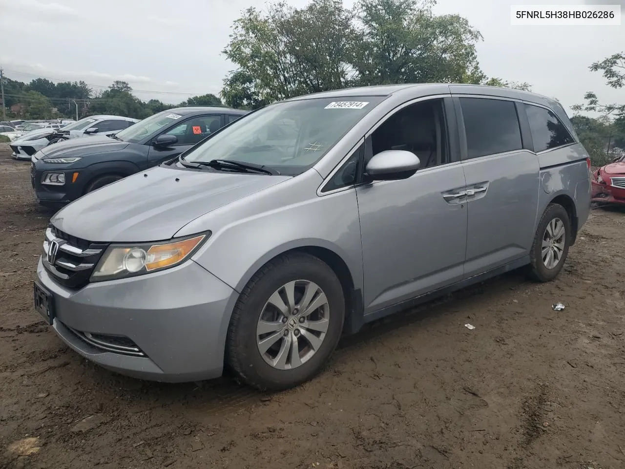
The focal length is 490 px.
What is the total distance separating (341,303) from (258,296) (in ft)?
1.96

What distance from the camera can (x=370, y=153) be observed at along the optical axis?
10.1 feet

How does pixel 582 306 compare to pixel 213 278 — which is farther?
pixel 582 306

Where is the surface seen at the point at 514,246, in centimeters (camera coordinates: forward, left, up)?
(407, -167, -10)

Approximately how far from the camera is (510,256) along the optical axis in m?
4.07

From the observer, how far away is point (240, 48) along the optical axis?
3027 cm

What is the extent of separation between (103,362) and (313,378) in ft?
3.81

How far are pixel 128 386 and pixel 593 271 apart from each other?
4696 millimetres

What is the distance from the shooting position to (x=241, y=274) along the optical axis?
243cm

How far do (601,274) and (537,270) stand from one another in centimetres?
112

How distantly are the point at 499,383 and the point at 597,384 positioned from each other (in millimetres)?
593

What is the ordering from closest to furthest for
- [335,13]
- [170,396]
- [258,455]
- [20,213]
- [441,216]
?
[258,455] → [170,396] → [441,216] → [20,213] → [335,13]

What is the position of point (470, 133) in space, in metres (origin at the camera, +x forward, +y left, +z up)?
(3.70, -1.19, 0.76)

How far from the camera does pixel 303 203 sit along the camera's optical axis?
2723 mm

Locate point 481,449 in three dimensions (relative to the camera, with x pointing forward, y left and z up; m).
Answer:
(2.32, -0.80, -1.01)

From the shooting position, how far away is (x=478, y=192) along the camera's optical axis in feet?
11.8

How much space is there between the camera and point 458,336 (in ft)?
11.6

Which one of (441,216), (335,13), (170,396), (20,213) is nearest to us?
(170,396)

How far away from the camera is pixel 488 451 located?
2.30 m

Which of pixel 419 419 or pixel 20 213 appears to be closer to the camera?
pixel 419 419

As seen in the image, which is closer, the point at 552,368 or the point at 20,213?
the point at 552,368

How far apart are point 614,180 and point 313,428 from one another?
8.87m

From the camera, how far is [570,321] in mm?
3875
